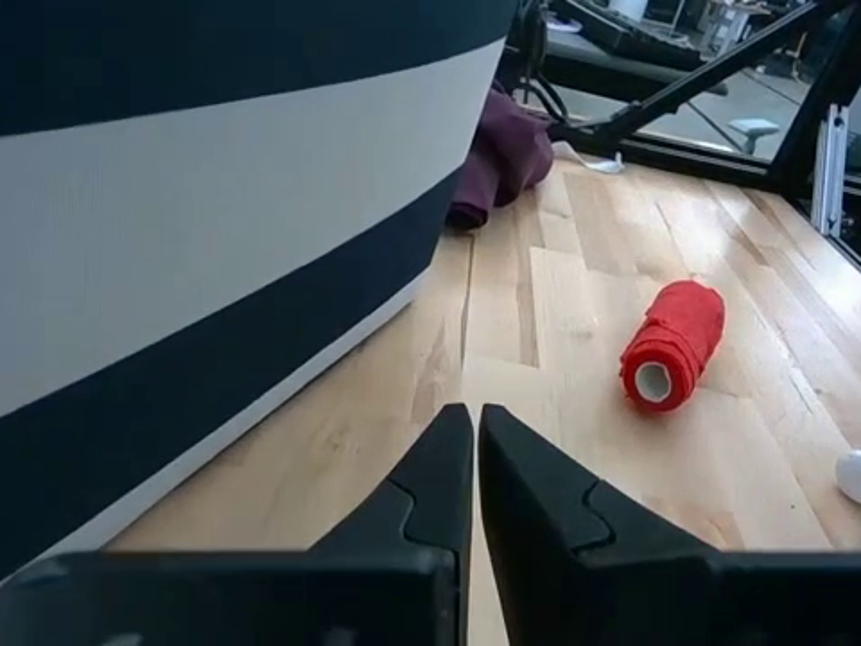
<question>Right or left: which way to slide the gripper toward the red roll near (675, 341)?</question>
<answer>Right</answer>
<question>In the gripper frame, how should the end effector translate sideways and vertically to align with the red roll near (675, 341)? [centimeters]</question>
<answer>12.3 cm right, 5.6 cm down</answer>
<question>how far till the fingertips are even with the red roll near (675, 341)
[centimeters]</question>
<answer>Approximately 18.9 cm</answer>
